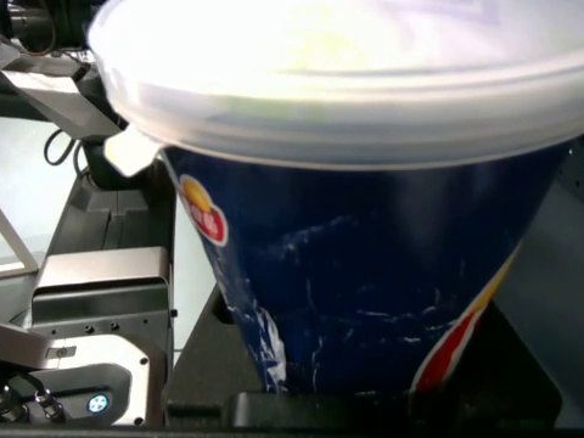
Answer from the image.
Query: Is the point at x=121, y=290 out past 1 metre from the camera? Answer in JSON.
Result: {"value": false}
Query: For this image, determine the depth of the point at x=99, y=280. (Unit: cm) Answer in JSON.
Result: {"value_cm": 45.6}
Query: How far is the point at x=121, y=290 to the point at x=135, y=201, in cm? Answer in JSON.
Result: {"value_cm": 15.1}
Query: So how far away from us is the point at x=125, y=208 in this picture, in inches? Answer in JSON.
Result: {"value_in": 21.8}
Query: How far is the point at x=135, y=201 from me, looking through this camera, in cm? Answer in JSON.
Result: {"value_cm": 56.4}
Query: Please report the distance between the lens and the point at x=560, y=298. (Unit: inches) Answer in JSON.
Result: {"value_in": 12.4}
